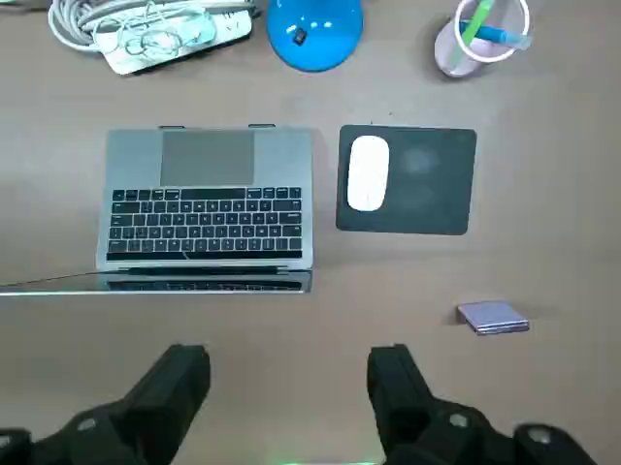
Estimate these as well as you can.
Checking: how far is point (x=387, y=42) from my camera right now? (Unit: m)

Maybe 0.547 metres.

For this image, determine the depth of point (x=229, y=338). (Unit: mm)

The depth is 633 millimetres.

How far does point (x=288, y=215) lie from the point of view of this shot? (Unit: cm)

53.0 centimetres or so.

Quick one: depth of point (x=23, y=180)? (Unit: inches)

Depth: 23.3 inches.

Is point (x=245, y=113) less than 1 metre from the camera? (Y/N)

Y

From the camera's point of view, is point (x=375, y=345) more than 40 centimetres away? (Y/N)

Y

